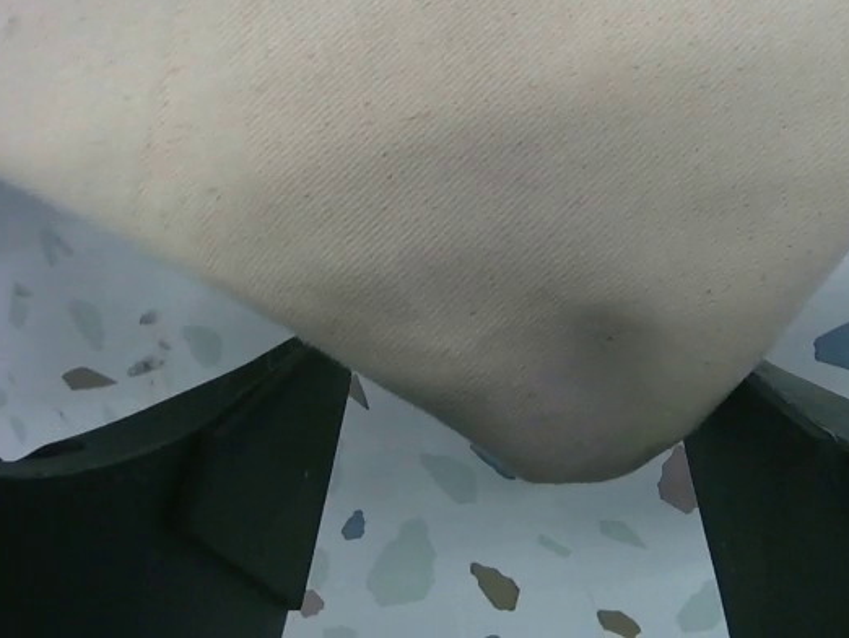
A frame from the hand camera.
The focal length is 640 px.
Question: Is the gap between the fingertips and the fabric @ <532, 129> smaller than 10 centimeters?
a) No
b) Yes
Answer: b)

